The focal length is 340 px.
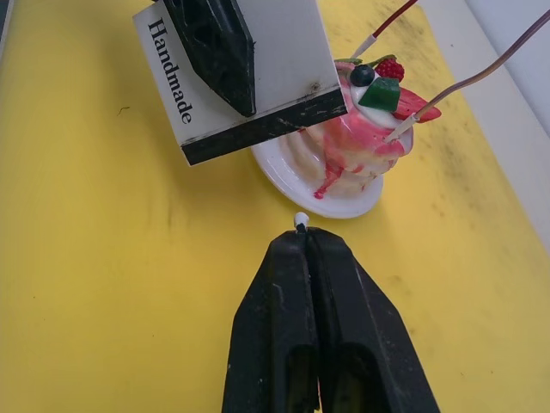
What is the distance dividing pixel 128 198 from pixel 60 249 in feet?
0.138

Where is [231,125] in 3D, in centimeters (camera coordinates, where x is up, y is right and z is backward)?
(3.7, -2.0, -15.6)

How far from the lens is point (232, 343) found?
6.3 centimetres

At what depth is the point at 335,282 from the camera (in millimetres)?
69

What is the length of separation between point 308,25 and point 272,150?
0.108 m

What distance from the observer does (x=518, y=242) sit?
1.192 ft

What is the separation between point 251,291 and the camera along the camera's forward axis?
0.073 metres

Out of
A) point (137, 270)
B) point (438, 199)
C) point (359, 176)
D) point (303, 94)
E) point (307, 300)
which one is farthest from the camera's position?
point (438, 199)

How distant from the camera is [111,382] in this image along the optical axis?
146 millimetres

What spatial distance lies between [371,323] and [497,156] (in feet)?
1.635

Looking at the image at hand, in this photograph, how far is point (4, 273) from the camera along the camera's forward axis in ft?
0.482

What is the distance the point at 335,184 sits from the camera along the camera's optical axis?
0.757ft

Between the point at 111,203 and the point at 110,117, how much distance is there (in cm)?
5.7

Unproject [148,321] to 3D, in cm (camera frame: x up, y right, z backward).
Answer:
(-5.8, -6.3, -16.3)

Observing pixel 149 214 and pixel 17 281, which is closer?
pixel 17 281

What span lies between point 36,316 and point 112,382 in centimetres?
4.4

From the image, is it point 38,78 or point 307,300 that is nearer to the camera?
point 307,300

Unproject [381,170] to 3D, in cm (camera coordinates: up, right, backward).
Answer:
(2.2, 7.0, -22.3)

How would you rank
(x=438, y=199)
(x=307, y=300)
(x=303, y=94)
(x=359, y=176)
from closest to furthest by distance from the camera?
(x=307, y=300) < (x=303, y=94) < (x=359, y=176) < (x=438, y=199)

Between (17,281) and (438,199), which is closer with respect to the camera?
(17,281)

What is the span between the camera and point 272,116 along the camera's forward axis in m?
0.148

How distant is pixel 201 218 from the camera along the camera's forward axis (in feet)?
0.656

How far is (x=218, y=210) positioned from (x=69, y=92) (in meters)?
0.113
